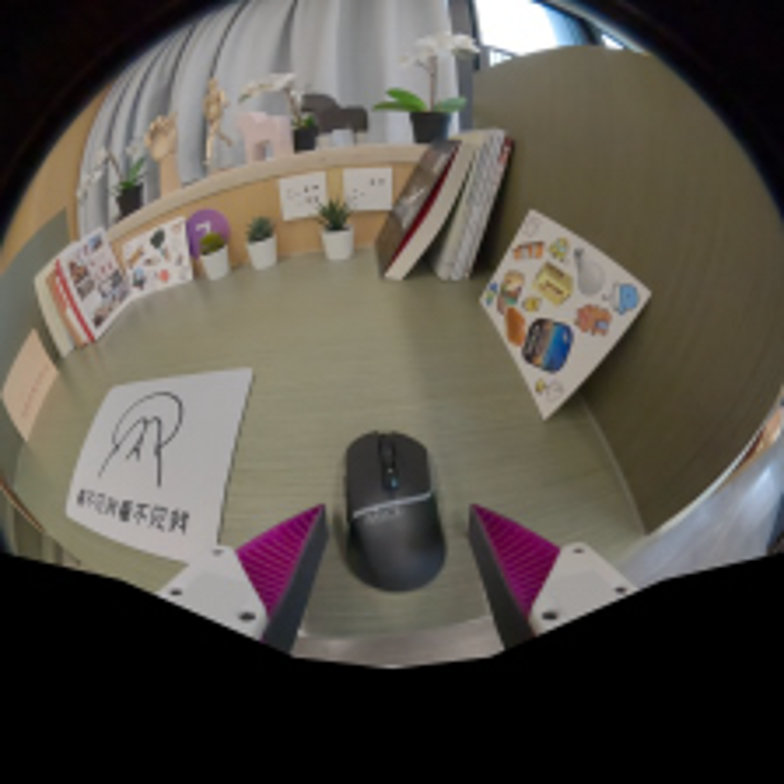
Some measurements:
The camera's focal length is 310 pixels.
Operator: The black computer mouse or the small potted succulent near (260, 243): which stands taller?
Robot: small potted succulent
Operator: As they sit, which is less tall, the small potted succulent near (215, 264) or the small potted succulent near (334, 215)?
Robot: small potted succulent near (215, 264)
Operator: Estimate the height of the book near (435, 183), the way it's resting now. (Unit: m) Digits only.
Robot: 0.204
